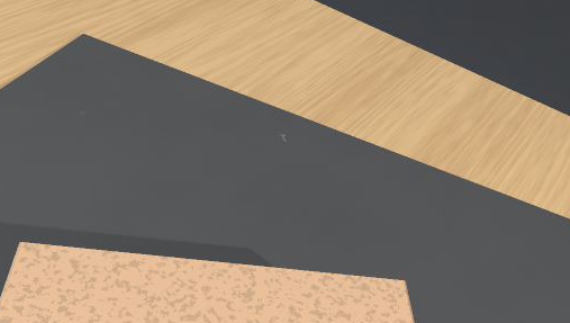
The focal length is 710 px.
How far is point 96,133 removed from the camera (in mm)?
246

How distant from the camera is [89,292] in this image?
15.7cm

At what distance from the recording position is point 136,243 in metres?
0.209

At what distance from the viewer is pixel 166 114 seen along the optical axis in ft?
0.861

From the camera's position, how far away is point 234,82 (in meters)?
0.291

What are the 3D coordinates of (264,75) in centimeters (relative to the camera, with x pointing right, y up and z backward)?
(-0.9, 3.6, -29.9)

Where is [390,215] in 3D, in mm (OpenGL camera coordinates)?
(36, -18, -240)

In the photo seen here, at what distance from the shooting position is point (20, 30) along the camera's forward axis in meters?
0.292

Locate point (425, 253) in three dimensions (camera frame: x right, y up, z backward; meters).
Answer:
(0.045, -0.030, -0.228)

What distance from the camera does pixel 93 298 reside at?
15.5cm

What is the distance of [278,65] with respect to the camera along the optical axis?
0.308 metres

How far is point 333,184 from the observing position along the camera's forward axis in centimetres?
24.8
